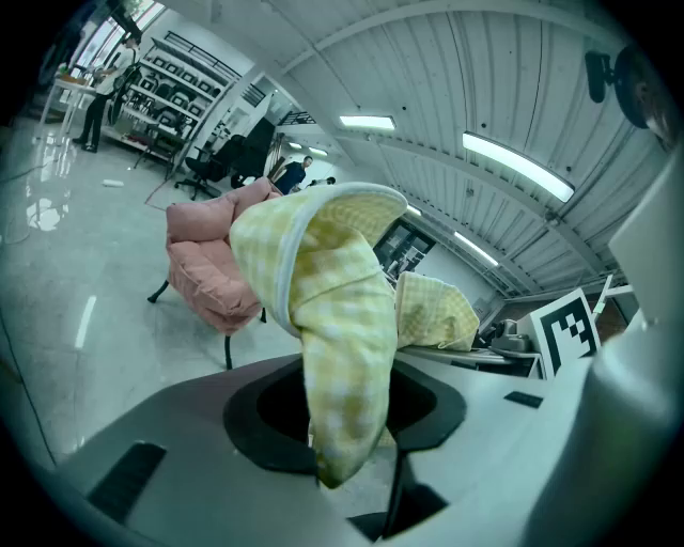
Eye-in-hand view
- How far would I have to move to get from the spot at pixel 337,370 to the spot at pixel 203,233 in a straight line (millimetres)? Just the number.
= 921
- I'm checking: the spot at pixel 320,306 further than 30 millimeters from the camera? Write 1 for yes and 0 for no.
= 1
- By what amount is the spot at pixel 283,349 deeper than the spot at pixel 203,233 (millimetres)? Just the number.
= 430
